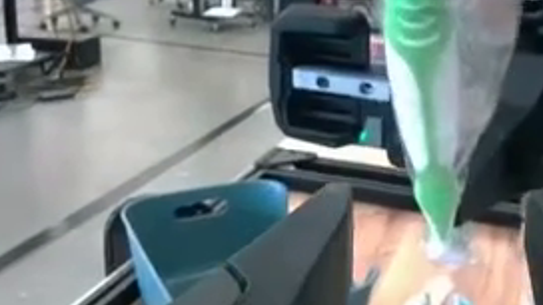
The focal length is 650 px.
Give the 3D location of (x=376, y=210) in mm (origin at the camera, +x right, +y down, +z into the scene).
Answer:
(122, 66, 742)

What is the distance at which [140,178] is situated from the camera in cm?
315.9

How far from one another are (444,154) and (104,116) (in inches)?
157.23

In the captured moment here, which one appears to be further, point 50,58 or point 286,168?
point 50,58

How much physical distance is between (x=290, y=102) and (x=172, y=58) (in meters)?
5.191

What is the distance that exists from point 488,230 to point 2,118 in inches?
145.98

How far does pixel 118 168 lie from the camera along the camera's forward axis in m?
3.266

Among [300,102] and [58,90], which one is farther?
[58,90]

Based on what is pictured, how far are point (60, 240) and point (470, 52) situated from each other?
262.5cm

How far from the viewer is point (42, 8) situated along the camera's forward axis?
562.7cm

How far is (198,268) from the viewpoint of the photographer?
1.946 ft

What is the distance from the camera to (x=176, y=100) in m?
4.352

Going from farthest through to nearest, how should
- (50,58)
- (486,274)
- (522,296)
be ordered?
(50,58) → (486,274) → (522,296)

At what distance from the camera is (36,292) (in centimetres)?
227.9

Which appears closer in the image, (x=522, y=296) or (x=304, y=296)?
(x=304, y=296)

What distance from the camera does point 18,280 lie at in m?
2.351

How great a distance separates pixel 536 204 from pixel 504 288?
53.0 centimetres

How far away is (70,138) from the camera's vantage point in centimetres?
364.8

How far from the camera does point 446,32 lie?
12.6 cm

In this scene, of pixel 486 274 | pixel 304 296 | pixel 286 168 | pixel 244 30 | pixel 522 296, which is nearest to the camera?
pixel 304 296

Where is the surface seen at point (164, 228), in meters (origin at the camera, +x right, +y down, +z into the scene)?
(-0.087, 0.064, 0.579)

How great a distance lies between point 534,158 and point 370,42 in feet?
0.298

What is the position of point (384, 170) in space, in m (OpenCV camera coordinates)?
(0.144, 0.022, 0.810)
